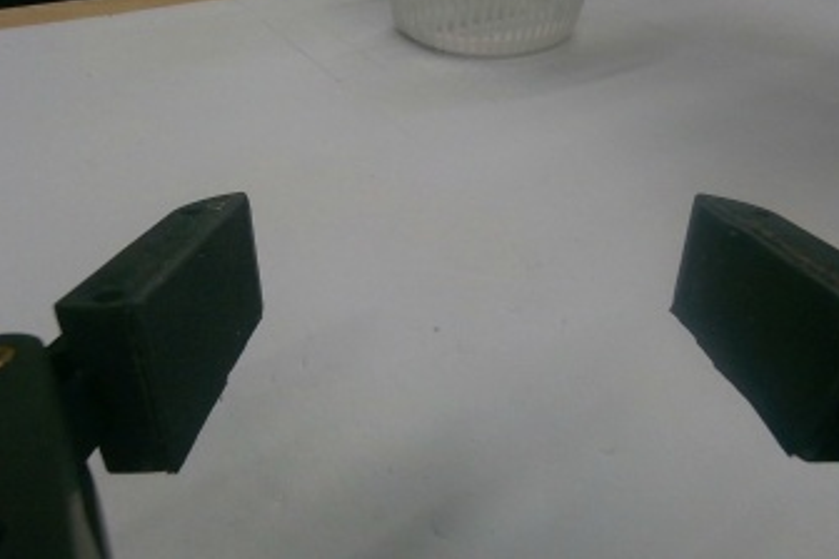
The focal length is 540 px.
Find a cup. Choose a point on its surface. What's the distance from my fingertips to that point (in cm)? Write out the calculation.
Where the fingertips would meet: pixel (468, 236), depth ≈ 10.8 cm
Cup: pixel (490, 1), depth ≈ 30.4 cm
Forward = object depth - fingertip depth = 30.4 - 10.8 = 19.6 cm
Right of the fingertips ≈ 2.1 cm
Down from the fingertips ≈ -14.1 cm
Distance = √(forward² + right² + down²) = √(19.6² + 2.1² + (-14.1)²) = 24.2 cm
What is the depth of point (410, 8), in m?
0.33
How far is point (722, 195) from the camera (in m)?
0.24
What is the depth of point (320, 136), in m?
0.26
